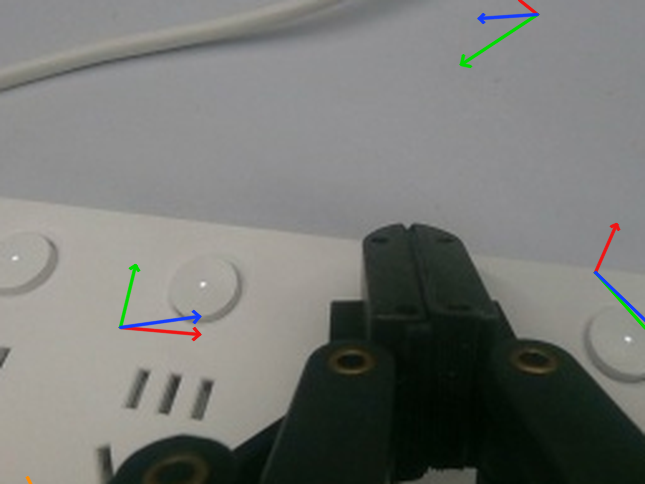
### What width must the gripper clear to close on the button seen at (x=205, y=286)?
approx. 15 mm

